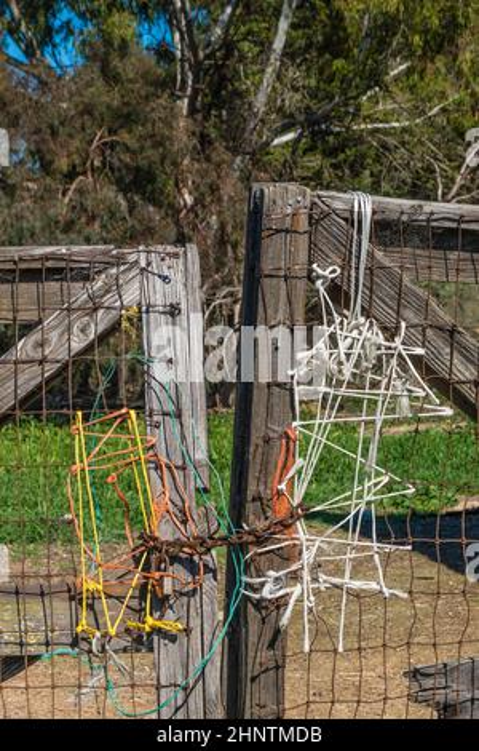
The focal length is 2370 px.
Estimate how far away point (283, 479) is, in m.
6.593
